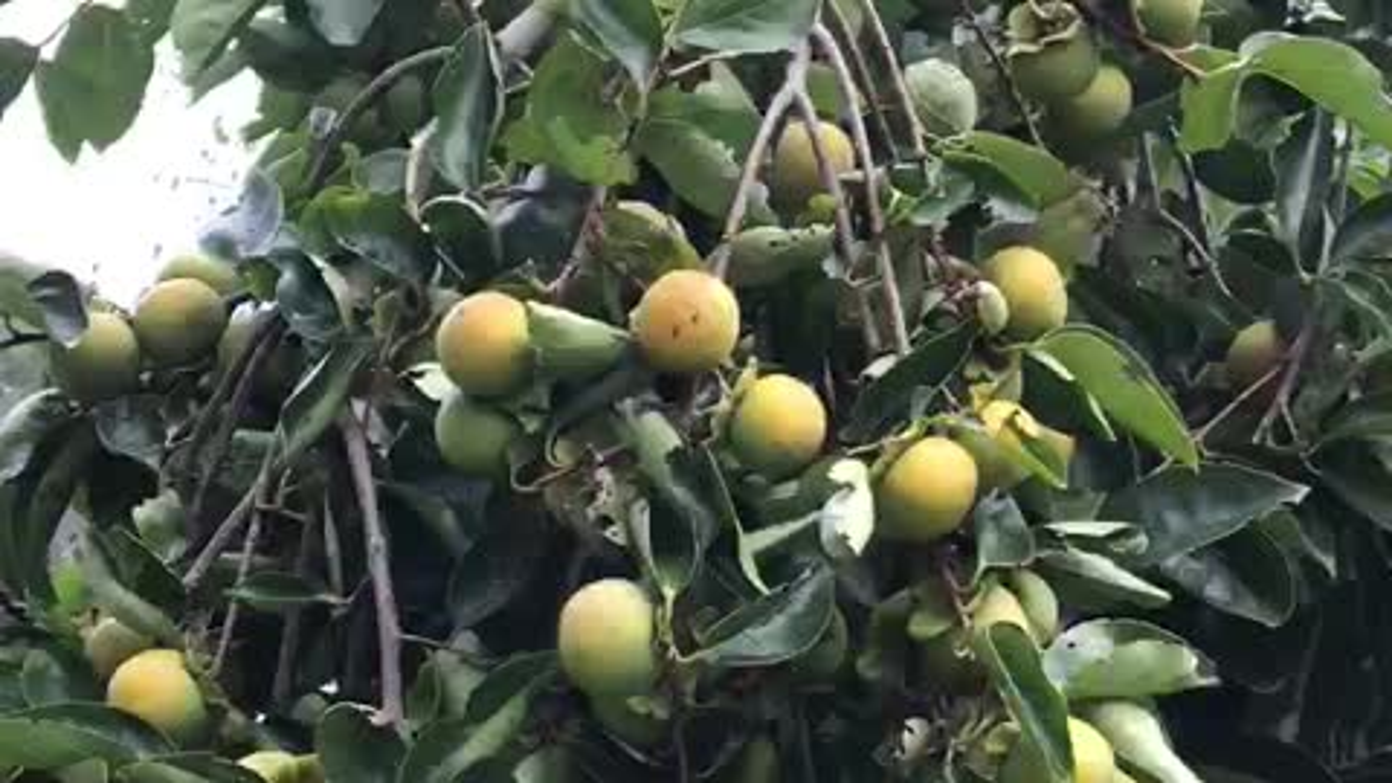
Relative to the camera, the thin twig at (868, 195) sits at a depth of 2.0 meters.
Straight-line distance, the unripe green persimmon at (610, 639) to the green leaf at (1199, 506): 0.3 meters.
